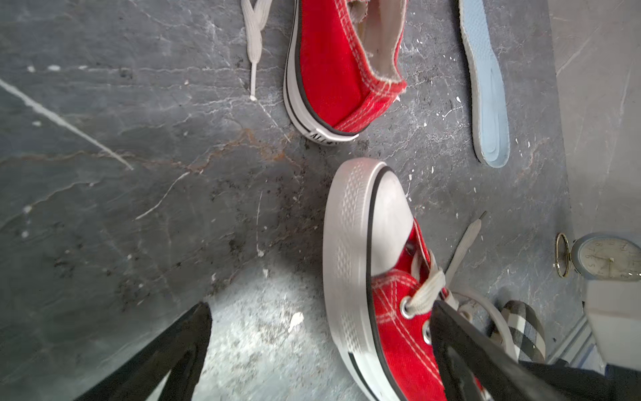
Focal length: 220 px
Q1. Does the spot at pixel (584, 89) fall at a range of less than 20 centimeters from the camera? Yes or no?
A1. No.

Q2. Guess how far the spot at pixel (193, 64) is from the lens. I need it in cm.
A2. Around 12.9 centimeters.

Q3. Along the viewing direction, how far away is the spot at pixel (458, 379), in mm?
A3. Around 79 millimeters.

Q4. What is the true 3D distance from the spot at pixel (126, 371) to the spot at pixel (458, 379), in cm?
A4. Around 10.7 centimeters.

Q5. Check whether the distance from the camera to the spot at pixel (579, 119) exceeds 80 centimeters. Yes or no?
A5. No.

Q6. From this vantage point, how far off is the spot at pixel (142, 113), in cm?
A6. Around 11.7 centimeters.

